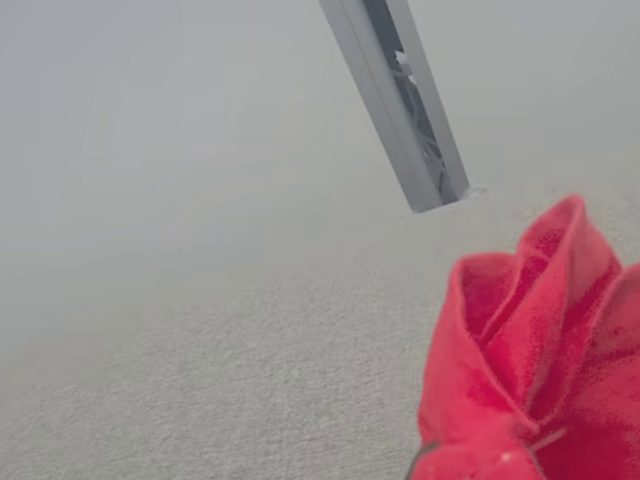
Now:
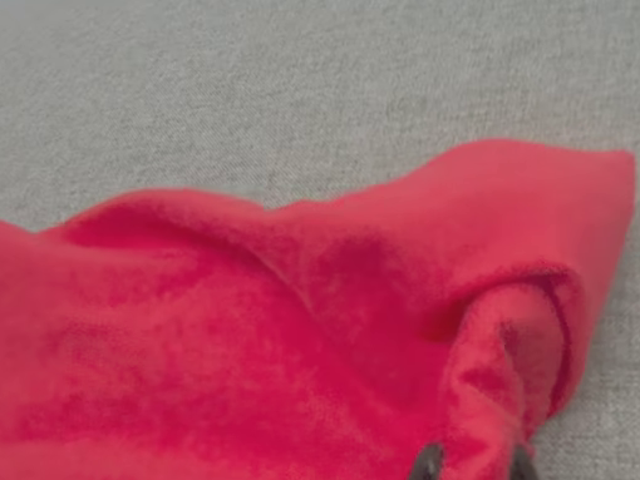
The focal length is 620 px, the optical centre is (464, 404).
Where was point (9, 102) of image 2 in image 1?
out of view
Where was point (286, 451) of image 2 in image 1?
out of view
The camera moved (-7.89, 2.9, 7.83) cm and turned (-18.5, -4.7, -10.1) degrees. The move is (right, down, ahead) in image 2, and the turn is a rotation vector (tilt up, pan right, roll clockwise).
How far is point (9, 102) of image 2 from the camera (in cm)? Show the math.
Match in image 1: out of view, so can't triangulate
Depth by eye ~ 25.0 cm
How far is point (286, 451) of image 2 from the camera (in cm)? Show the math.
Match in image 1: out of view, so can't triangulate
Depth by eye ~ 10.9 cm
